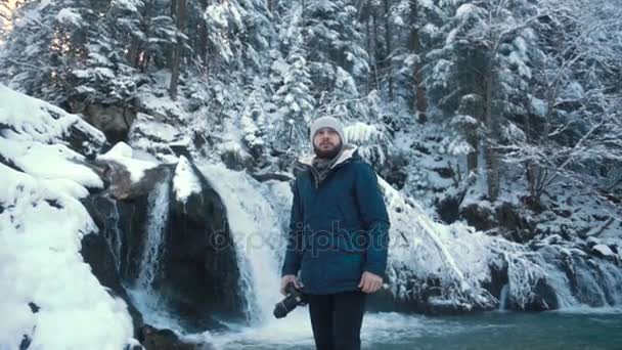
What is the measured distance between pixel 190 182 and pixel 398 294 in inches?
185

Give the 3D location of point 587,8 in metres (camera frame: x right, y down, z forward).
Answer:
(9.13, -5.49, 16.72)

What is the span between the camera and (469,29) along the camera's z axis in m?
16.3

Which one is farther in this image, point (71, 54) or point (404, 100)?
point (404, 100)

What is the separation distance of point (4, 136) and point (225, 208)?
3547 mm

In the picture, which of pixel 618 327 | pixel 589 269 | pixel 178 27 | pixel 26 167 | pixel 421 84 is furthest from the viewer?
pixel 421 84

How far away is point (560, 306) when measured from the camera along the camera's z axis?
11312 millimetres

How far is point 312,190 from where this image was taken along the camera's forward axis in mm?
3018

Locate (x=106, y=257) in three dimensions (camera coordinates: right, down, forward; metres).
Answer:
(-2.38, 0.96, 5.91)

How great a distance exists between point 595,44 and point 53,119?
15980 millimetres

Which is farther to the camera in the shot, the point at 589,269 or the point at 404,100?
the point at 404,100

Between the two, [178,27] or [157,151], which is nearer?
[157,151]

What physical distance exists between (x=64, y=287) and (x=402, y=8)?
57.6ft

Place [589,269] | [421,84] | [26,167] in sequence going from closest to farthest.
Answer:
[26,167] → [589,269] → [421,84]

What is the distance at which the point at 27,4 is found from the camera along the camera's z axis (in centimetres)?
1504

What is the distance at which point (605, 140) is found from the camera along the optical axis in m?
14.8

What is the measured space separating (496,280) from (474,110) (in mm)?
6639

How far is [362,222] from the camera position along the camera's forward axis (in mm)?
2875

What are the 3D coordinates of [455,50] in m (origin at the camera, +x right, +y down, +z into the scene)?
(4.69, -4.02, 16.41)

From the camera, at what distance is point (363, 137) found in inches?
435

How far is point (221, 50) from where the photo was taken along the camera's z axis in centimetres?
1516

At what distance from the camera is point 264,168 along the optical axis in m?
13.6

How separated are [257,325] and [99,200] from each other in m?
3.20
